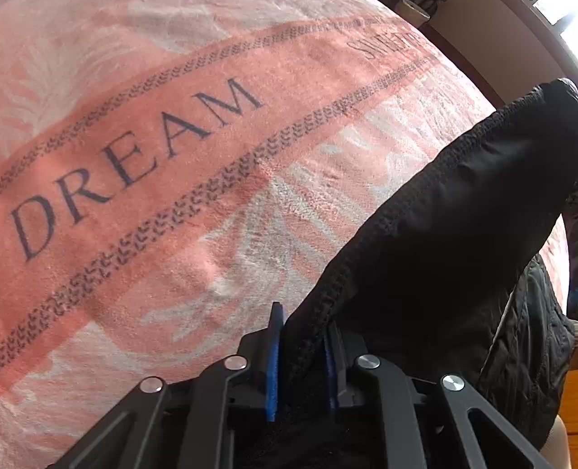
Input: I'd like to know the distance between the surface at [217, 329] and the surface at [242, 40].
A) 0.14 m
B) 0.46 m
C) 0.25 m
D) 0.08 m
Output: C)
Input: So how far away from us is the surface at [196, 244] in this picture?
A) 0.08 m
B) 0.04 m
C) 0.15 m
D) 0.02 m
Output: C)
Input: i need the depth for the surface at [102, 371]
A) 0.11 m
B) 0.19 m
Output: A)
